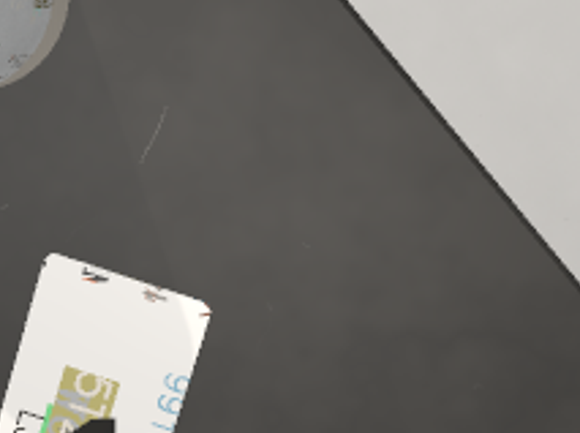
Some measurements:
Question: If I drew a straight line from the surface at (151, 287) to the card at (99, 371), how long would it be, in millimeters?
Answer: 33

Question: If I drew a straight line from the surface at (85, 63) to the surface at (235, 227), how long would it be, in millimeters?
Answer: 66

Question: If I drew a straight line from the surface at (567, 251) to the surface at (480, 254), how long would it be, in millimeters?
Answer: 681

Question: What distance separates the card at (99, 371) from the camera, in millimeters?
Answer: 295

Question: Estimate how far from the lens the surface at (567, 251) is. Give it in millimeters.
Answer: 924

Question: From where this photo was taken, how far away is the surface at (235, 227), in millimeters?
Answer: 284

